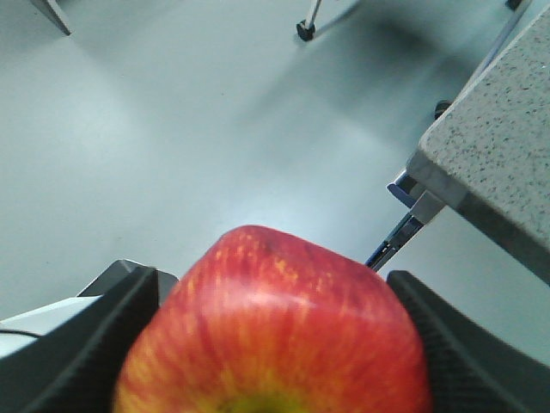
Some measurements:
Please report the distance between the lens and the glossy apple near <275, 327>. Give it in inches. 3.3in
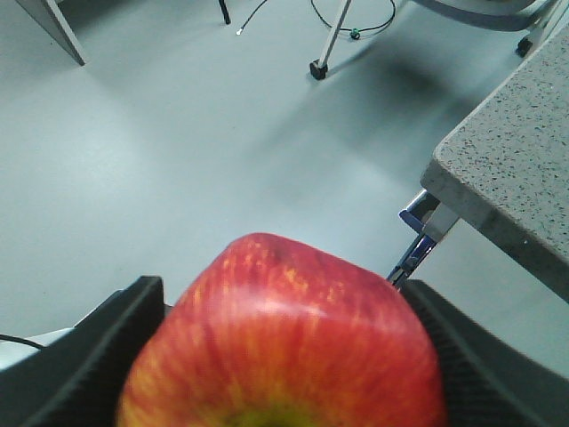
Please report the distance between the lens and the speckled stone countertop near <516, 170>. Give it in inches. 12.3in
